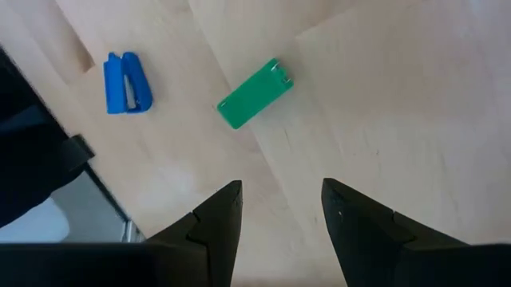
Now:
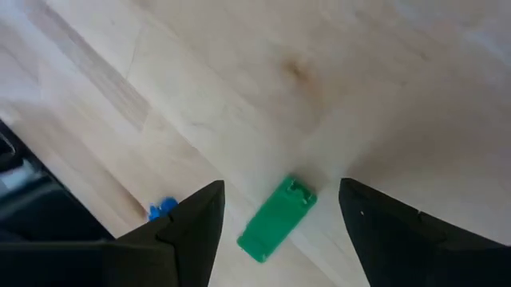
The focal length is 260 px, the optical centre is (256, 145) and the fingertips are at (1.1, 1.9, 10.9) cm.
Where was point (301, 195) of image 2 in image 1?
[282, 74]
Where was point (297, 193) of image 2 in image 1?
[279, 71]
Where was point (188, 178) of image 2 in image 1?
[172, 43]
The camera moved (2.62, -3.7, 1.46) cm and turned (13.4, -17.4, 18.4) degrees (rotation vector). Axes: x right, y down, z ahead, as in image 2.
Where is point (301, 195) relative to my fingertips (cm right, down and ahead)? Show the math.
Match in image 1: (282, 74)
Lens distortion: small
Corrected for the turn = (282, 74) rotated by (-13.4, 17.4, -18.4) degrees = (348, 116)
Parallax in y = 116 − 195 = -79 px
Pixels from centre = 116 − 145 = -29 px
Depth = (focal length × move down − pixels from centre × move ahead) / parallax = (260 × (-3.7) − (-29) × 1.46) / (-79) = (-962 − (-42.34)) / (-79) = -919.66 / (-79) = 11.6 cm
Right of the camera = (x − centre x) × depth / focal length = (301 − 256) × 11.6 / 260 = 2.0 cm
Down from the camera = (y − centre y) × depth / focal length = (195 − 145) × 11.6 / 260 = 2.2 cm
From the fingertips = (right, down, depth) − fingertips = (2.0, 2.2, 11.6) − (1.1, 1.9, 10.9) = (0.9, 0.3, 0.7) cm
Between the fingers? maybe
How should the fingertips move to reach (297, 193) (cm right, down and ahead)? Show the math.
Match in image 1: (279, 71)
Lens distortion: small
Corrected for the turn = (279, 71) rotated by (-13.4, 17.4, -18.4) degrees = (343, 114)
Parallax in y = 114 − 193 = -79 px
Pixels from centre = 114 − 145 = -31 px
Depth = (focal length × move down − pixels from centre × move ahead) / parallax = (260 × (-3.7) − (-31) × 1.46) / (-79) = (-962 − (-45.26)) / (-79) = -916.74 / (-79) = 11.6 cm
Right of the camera = (x − centre x) × depth / focal length = (297 − 256) × 11.6 / 260 = 1.8 cm
Down from the camera = (y − centre y) × depth / focal length = (193 − 145) × 11.6 / 260 = 2.1 cm
From the fingertips = (right, down, depth) − fingertips = (1.8, 2.1, 11.6) − (1.1, 1.9, 10.9) = (0.7, 0.2, 0.7) cm
Between the fingers? maybe
